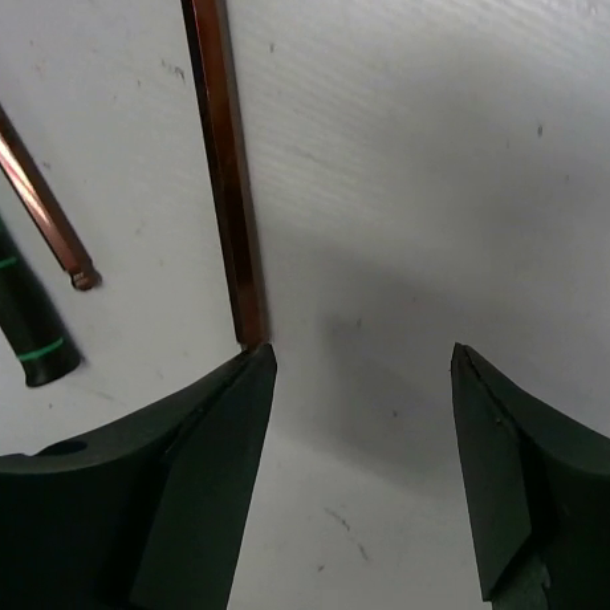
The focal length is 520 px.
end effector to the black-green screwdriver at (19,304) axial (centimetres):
4
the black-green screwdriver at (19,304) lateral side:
left
